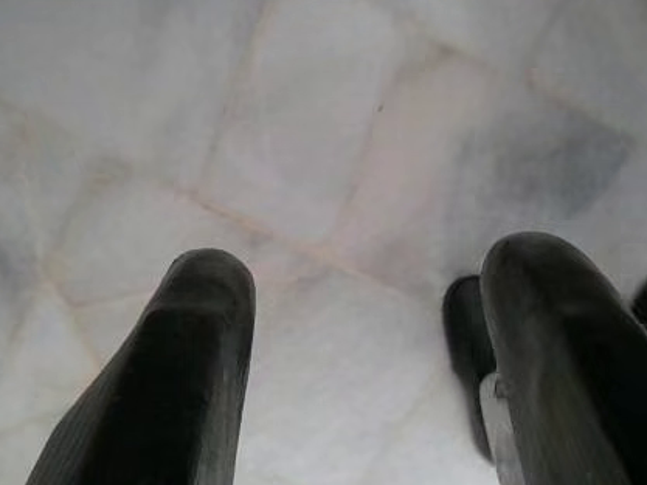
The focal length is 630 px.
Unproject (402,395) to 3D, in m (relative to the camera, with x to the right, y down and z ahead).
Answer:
(0.082, 0.158, 0.646)

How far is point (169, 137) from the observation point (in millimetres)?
655

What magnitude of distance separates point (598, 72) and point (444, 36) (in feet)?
0.53

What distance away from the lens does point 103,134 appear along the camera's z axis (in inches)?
25.86

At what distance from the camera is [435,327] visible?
645 millimetres

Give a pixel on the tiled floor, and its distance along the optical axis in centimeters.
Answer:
(339,110), 64.7 centimeters

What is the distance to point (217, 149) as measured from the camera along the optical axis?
0.65 m

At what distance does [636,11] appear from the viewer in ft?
2.10

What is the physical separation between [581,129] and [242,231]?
0.36m

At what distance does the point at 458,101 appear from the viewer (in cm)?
64.3

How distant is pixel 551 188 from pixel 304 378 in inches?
12.55

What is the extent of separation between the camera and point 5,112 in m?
0.66

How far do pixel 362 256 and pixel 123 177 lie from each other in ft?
0.85

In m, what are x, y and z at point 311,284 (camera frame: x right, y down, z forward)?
(-0.012, 0.043, 0.649)

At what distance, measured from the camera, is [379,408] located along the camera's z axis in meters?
0.65
